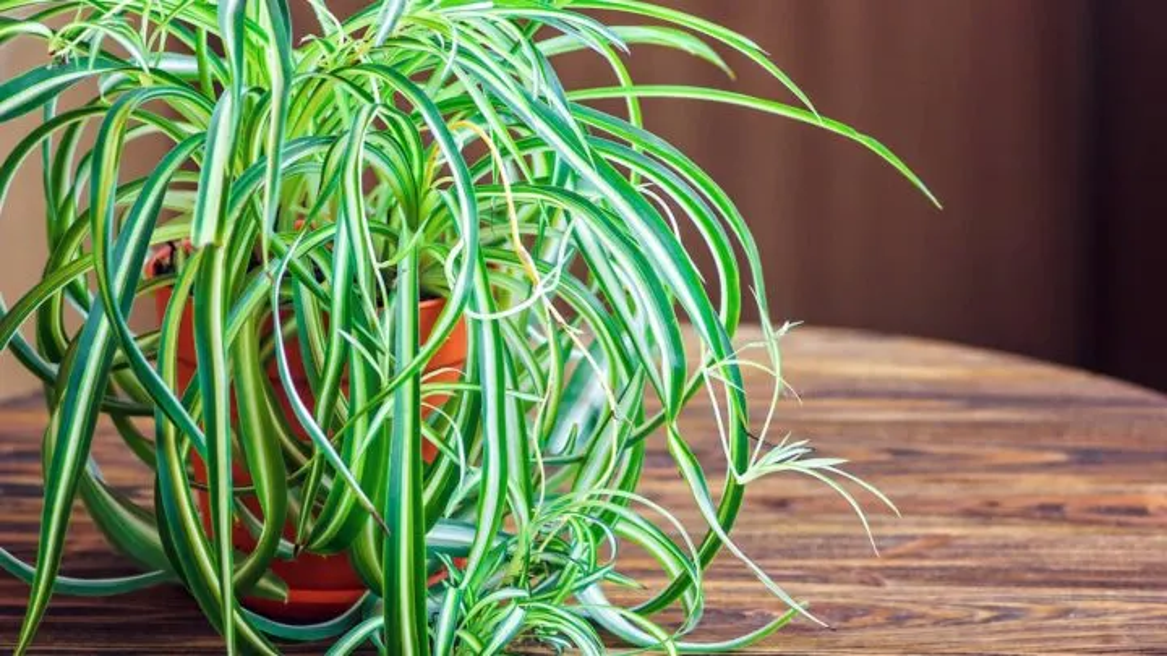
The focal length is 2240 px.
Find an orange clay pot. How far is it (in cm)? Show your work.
Location: (305, 570)
Edges: (292, 337), (312, 619)
Apparent size = √((312 − 292)² + (619 − 337)²) = 283 px
Real size ≈ 12.2 cm
Distance from the camera = focal length × real size ÷ apparent size = 2240 × 12.2 ÷ 283 = 96.6 cm
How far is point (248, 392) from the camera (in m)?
0.873
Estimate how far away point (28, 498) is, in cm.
114.3
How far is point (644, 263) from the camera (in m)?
0.851
